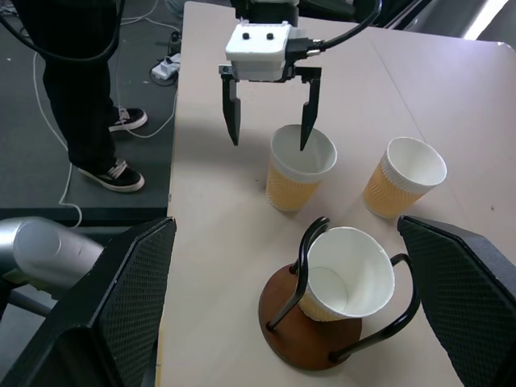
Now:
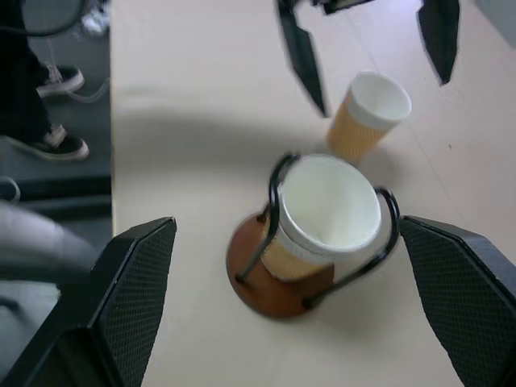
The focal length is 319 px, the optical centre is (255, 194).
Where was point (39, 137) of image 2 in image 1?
[105, 170]
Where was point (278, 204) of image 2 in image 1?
[306, 266]
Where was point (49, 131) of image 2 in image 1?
[114, 166]
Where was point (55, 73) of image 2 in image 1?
[124, 116]
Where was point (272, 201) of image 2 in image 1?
[301, 261]
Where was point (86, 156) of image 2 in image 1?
[142, 188]
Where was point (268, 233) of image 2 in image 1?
[296, 291]
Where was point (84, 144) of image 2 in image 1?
[141, 178]
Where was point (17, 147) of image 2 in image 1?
[86, 177]
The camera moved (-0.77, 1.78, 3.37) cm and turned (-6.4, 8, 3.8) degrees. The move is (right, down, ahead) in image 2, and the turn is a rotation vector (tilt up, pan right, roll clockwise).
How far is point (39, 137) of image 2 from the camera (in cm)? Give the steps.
Match in image 1: (105, 170)
Lens distortion: small
Corrected for the turn = (105, 170) rotated by (6.4, -8, -3.8) degrees = (41, 143)
Shift in y = 143 - 137 = 6 px, too small to triangulate
Depth by eye: about 100.6 cm
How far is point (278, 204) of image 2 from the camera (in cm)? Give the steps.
Match in image 1: (306, 266)
Lens distortion: small
Corrected for the turn = (306, 266) rotated by (6.4, -8, -3.8) degrees = (264, 227)
Shift in y = 227 - 204 = 23 px
Pixels from centre = 227 - 194 = 33 px
Depth = (focal length * move down - pixels from centre * move ahead) / shift = (319 * 1.78 - 33 * 3.37) / 23 = (567.82 - 111.21) / 23 = 456.61 / 23 = 19.9 cm
